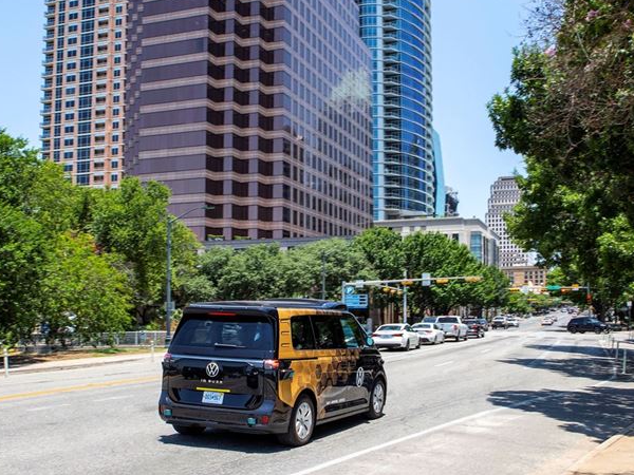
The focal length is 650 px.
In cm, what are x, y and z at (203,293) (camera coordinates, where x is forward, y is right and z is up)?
(5845, -1022, -509)

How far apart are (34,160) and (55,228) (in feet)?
22.6

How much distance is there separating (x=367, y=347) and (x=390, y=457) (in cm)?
304

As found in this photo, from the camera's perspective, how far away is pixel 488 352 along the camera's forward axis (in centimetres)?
3291

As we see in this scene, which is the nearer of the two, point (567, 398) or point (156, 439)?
point (156, 439)

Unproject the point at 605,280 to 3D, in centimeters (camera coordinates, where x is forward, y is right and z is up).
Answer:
(4122, 1848, -274)

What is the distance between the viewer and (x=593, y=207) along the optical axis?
2477 cm

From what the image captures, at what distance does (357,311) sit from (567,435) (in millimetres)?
56784

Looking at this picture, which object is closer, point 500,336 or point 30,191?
point 30,191

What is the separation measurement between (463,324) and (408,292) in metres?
18.5

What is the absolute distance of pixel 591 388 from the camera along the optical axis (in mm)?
17403

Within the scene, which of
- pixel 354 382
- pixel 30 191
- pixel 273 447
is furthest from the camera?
pixel 30 191

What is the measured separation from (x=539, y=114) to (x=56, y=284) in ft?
75.4

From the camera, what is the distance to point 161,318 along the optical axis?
184 feet

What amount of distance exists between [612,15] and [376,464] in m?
7.82

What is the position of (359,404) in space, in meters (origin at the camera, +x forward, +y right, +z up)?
(10.73, 0.71, -2.78)

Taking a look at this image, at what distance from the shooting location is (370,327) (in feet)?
172

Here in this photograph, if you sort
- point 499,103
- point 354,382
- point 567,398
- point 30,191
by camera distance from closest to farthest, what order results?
point 354,382, point 567,398, point 499,103, point 30,191

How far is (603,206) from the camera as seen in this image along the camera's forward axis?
2177 centimetres

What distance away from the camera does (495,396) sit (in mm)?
15058

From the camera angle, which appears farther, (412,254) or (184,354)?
(412,254)

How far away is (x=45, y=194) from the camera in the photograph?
1331 inches

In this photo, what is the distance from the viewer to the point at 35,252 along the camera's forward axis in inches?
1000
